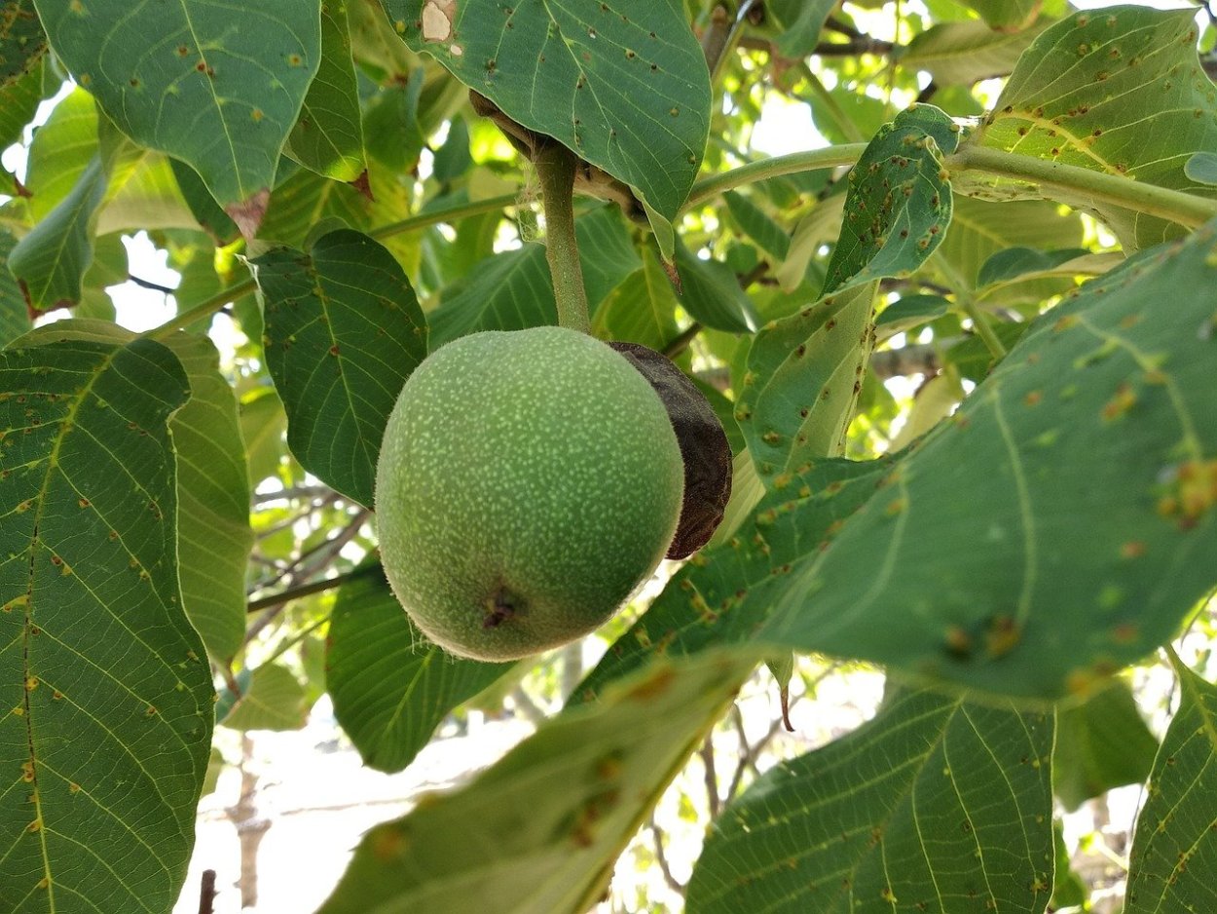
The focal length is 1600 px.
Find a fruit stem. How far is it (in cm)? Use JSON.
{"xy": [563, 233], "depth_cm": 25.0}
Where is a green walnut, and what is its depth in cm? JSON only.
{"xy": [525, 490], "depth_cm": 20.9}
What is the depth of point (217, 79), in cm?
22.3
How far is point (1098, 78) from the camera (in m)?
0.269
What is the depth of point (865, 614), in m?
0.166
